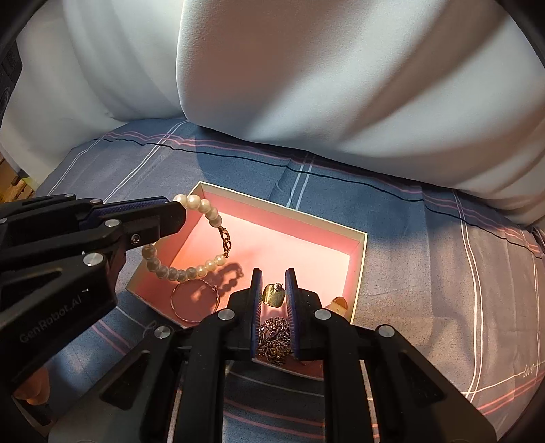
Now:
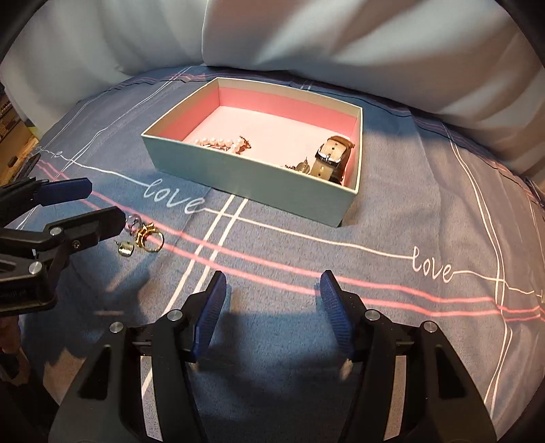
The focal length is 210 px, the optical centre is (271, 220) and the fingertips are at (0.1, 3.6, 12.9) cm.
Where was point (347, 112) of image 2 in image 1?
[349, 236]
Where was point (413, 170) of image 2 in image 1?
[411, 294]
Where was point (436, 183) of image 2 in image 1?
[432, 313]
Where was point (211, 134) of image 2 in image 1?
[199, 260]
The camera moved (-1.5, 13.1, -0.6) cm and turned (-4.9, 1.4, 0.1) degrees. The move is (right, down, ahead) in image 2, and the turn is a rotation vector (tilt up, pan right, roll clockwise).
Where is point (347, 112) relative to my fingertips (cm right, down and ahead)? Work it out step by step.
Match in image 1: (349, 236)
Lens distortion: too large to triangulate
Estimated depth ≈ 22.2 cm
Right of the camera ≈ 9.3 cm
Down from the camera ≈ -13.2 cm
Offset = (right, down, depth) − fingertips = (9.3, -13.2, 22.2) − (0.1, 3.6, 12.9) = (9.2, -16.8, 9.3) cm
Between the fingers? no
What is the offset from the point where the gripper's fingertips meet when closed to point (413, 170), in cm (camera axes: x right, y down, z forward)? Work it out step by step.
Match in image 1: (411, 294)
Lens distortion: too large to triangulate
Estimated depth ≈ 20.6 cm
Right of the camera ≈ 17.0 cm
Down from the camera ≈ -5.9 cm
Offset = (right, down, depth) − fingertips = (17.0, -5.9, 20.6) − (0.1, 3.6, 12.9) = (16.9, -9.5, 7.7) cm
Between the fingers? no
